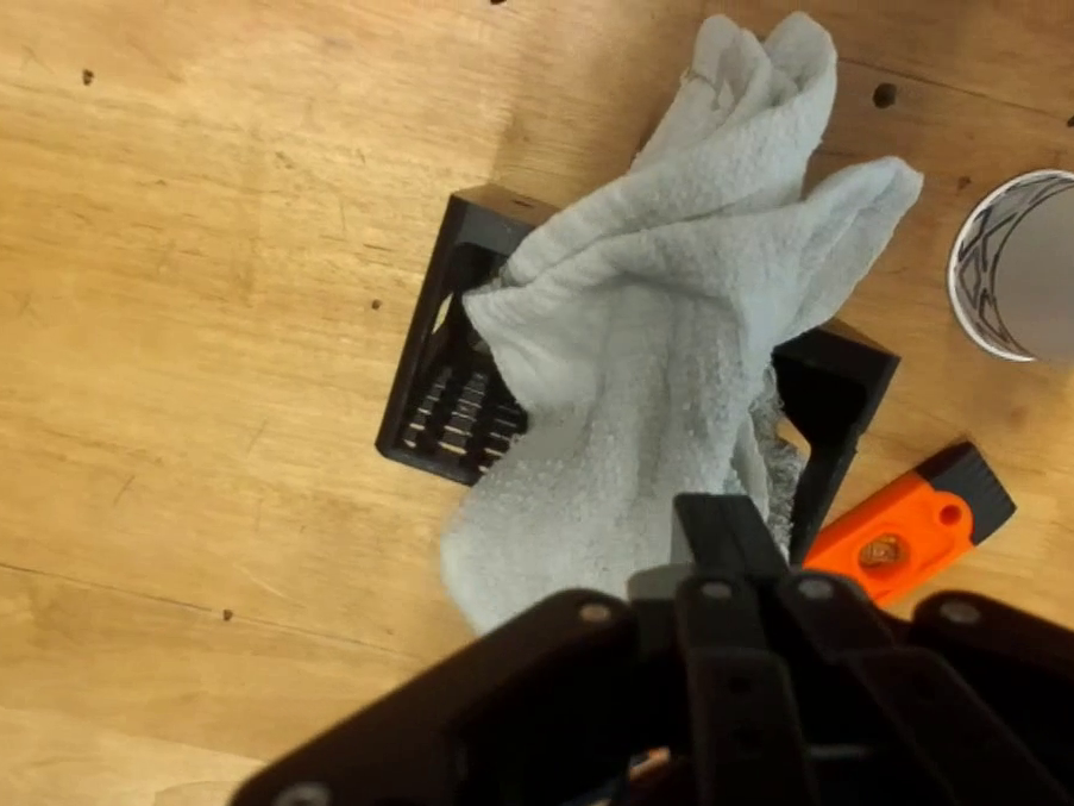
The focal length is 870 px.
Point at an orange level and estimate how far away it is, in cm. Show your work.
Location: (927, 519)
Edges: (879, 490), (935, 573)
Span in the image = √((935 - 879)² + (573 - 490)²) = 100 px
Actual span ≈ 4.5 cm
Distance from the camera = focal length · actual span / span in the image = 870 · 4.5 / 100 = 39.1 cm
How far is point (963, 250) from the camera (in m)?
0.36
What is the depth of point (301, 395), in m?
0.39
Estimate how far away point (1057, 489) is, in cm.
39.7
